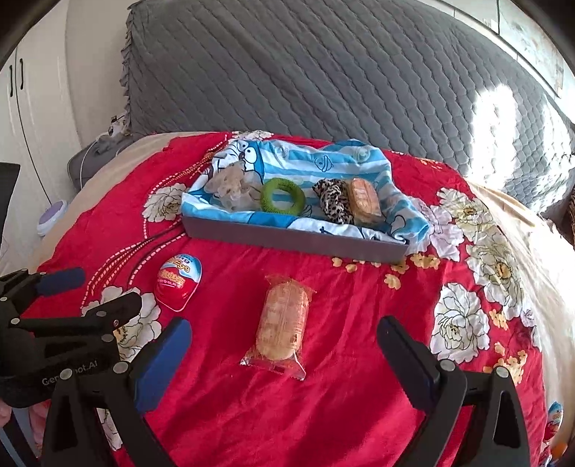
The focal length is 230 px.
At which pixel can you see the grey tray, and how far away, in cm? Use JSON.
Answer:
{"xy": [287, 236], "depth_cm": 26.6}

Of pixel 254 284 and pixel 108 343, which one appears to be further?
pixel 254 284

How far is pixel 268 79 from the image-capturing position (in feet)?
1.720

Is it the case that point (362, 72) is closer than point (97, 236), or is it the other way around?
point (97, 236)

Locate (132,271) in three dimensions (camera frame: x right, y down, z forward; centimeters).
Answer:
(-19.9, 4.5, 24.2)

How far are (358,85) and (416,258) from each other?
48.5 cm

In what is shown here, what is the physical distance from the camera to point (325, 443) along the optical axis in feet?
0.402

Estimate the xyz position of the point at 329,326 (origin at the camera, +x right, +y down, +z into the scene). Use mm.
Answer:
(42, 90, 206)

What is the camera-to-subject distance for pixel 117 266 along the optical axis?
0.243 meters

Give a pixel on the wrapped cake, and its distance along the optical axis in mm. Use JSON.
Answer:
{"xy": [282, 321], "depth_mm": 190}

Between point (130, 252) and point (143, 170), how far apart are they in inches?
9.18

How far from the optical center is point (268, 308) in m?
0.203

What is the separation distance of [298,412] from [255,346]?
0.233 ft

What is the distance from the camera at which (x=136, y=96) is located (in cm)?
55.7

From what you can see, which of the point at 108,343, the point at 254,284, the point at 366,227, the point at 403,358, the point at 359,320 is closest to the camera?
the point at 403,358

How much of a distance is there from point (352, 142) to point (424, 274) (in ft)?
0.885

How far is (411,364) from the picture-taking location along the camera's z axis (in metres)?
0.067

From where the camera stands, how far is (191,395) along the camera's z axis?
15.1cm

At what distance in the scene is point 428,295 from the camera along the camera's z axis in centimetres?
22.3
